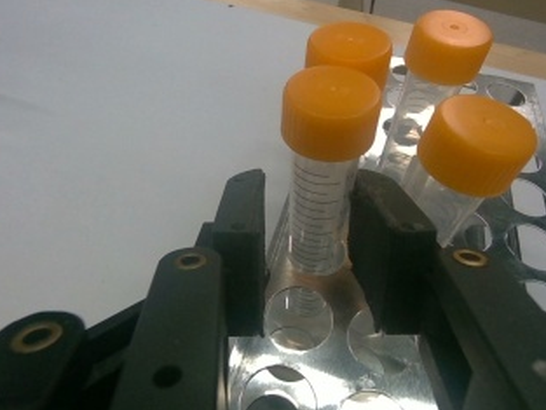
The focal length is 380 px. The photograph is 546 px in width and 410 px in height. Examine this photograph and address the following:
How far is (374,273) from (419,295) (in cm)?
1.0

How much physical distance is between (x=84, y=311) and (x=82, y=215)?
0.192 feet

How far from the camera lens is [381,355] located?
0.330ft

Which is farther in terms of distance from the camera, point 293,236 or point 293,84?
point 293,236

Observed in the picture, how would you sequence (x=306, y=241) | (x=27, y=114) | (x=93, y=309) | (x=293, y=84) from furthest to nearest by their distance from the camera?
(x=27, y=114), (x=93, y=309), (x=306, y=241), (x=293, y=84)

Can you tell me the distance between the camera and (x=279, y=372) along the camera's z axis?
0.097 meters

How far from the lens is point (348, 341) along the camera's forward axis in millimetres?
103

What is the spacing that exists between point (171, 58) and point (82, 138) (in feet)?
0.364

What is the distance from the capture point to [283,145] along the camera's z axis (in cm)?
25.9

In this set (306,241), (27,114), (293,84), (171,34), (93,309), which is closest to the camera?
(293,84)

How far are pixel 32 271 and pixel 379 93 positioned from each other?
191mm

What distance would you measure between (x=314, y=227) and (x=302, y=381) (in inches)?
1.57

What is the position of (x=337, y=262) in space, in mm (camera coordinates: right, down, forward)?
(19, 17, 111)

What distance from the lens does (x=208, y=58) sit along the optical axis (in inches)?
12.64

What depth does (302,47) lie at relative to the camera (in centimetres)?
34.3

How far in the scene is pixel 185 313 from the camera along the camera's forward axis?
5.7 cm

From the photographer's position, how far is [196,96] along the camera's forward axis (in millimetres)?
287

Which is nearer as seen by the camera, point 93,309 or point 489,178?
point 489,178

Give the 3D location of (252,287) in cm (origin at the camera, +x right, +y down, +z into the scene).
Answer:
(-0.4, 1.6, 7.6)

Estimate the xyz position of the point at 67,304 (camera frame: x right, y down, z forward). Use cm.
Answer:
(-9.7, 4.7, 18.0)

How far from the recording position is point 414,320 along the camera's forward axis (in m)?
0.078

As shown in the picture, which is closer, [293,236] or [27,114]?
[293,236]

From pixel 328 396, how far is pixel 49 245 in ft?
0.559
